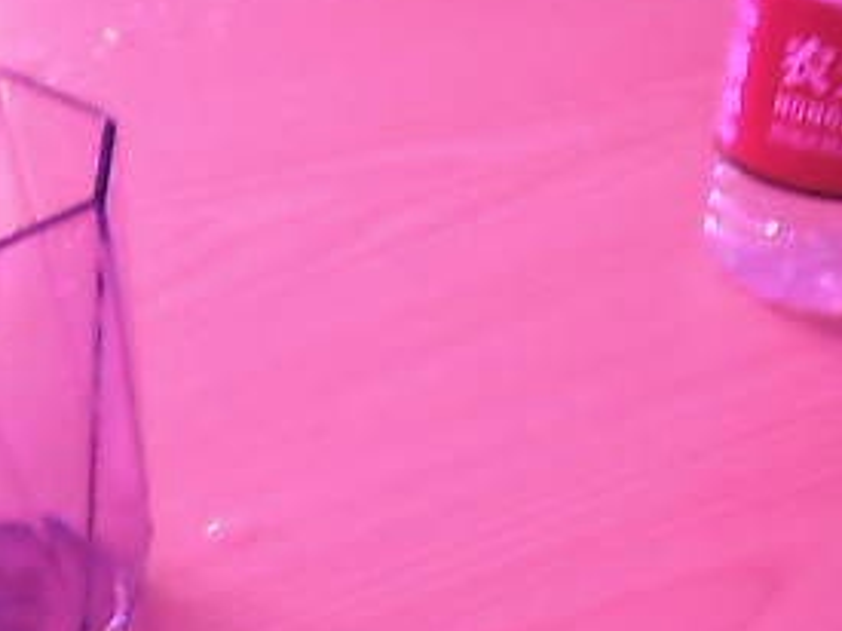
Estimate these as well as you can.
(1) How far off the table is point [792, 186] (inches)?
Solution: 1.6
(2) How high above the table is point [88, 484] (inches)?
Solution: 2.0
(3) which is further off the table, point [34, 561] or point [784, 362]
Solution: point [34, 561]
